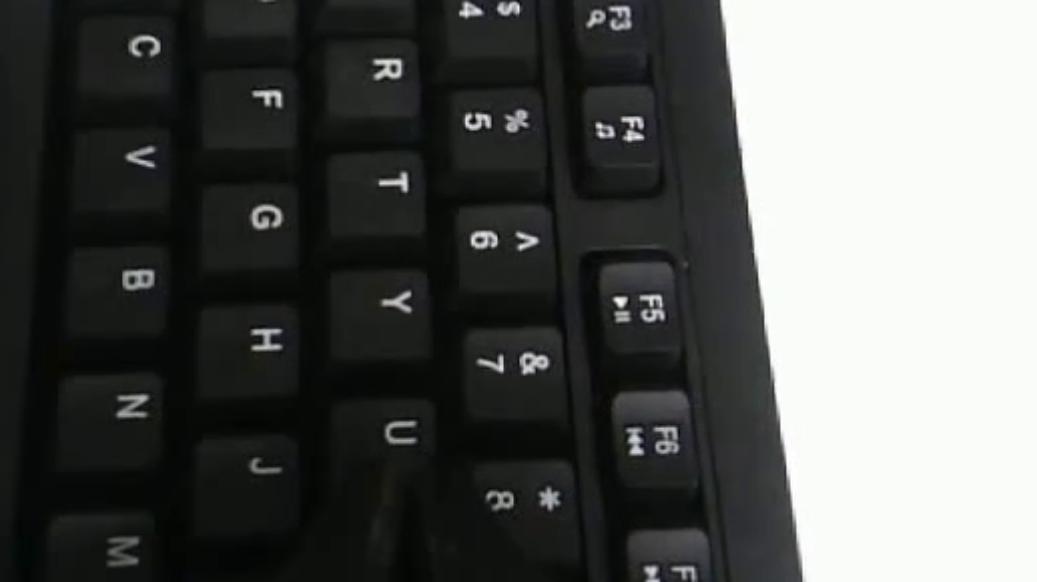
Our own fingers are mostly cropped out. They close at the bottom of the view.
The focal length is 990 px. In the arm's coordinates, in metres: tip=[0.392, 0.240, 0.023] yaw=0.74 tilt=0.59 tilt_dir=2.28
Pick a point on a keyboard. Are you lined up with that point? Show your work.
Keyboard: at (245, 181)
Spot straight below the gripper: (401, 576)
Gap right in the image ≈ -0.025 m
Gap up in the image ≈ 0.058 m
Image right, in the arm's axes = (cos(yaw), sin(yaw)) = (cos(0.74), sin(0.74)) = (0.738, 0.674)
Image up, in the arm's axes = (-sin(yaw), cos(yaw)) = (-0.674, 0.738)
Move = gap right · image right + gap up · image up = -0.025 · (0.738, 0.674) + 0.058 · (-0.674, 0.738) = (-0.058, 0.026) m
Target = tip + move = (0.392, 0.240) + (-0.058, 0.026) = (0.334, 0.266) m
Distance to move = √((-0.058)² + 0.026²) = 0.064 m
Lined up (within 0.02 m)? 0.064 ≥ 0.02, so no
